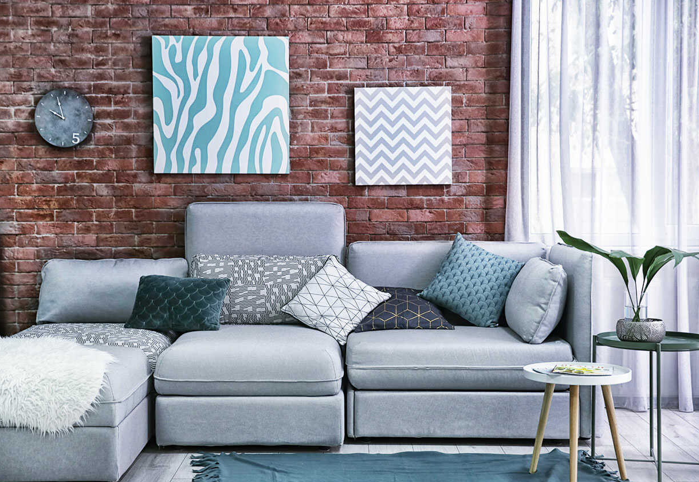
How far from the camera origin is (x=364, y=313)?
323 cm

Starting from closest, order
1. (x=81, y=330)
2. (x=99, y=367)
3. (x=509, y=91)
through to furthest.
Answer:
(x=99, y=367), (x=81, y=330), (x=509, y=91)

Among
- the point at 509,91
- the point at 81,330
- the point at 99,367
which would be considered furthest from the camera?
the point at 509,91

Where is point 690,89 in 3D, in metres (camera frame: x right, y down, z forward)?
(1.78, -0.79, 3.55)

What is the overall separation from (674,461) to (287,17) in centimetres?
288

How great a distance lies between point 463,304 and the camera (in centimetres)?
326

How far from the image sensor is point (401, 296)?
3.34 metres

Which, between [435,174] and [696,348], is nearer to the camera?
[696,348]

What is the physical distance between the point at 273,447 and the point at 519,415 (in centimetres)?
105

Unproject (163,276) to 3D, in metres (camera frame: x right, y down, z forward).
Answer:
(-0.91, 0.17, 3.32)

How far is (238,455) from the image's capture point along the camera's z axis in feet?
8.96

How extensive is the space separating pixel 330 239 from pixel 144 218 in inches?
42.5

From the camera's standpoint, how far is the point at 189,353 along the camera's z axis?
9.17 ft

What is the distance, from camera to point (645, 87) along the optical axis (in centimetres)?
359

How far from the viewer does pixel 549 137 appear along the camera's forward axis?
12.1 ft

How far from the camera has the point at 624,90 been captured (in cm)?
361

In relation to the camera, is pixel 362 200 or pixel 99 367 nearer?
pixel 99 367

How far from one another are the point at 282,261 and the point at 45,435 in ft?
4.71

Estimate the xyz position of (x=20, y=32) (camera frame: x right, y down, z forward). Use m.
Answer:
(-1.82, -1.15, 3.75)

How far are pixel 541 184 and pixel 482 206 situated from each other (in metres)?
0.34

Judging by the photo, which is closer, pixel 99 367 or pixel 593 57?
pixel 99 367

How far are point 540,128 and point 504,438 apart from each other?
169 centimetres

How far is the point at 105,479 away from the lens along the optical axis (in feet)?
7.91
